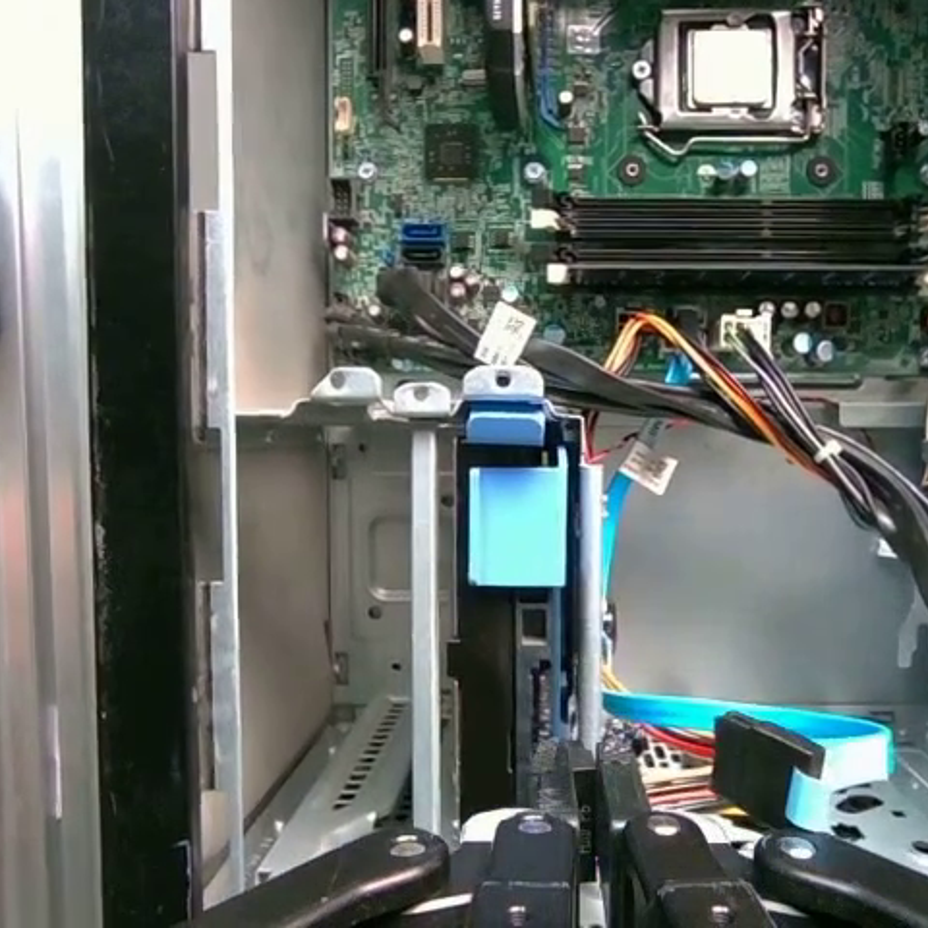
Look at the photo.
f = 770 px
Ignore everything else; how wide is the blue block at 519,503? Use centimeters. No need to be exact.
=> 2 cm
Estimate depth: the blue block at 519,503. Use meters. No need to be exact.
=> 0.17 m
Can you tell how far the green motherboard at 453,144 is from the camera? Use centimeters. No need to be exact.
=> 30 cm
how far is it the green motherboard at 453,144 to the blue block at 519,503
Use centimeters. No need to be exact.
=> 19 cm
